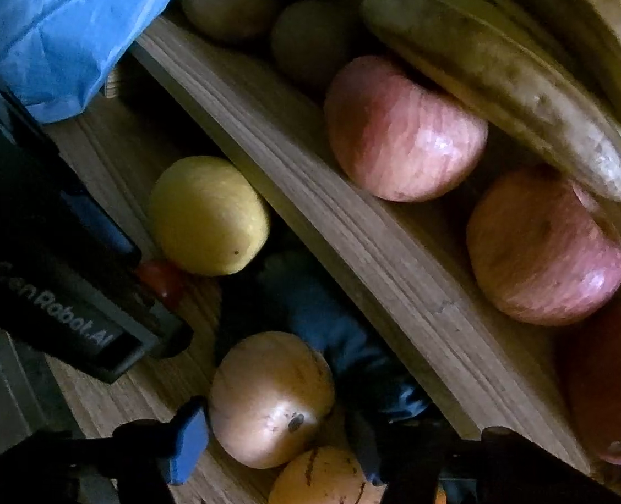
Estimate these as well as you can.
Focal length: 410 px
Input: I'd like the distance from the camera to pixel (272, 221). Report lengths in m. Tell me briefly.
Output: It's about 0.186 meters away.
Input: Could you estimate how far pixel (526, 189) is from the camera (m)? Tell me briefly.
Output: Roughly 0.136 meters.
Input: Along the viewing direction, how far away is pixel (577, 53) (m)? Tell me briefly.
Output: 0.110 meters or so.
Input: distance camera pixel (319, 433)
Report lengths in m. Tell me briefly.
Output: 0.147 meters or so.
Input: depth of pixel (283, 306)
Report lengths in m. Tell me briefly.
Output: Roughly 0.172 meters from the viewpoint.
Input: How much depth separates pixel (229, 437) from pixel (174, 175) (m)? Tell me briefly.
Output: Roughly 0.043 meters.
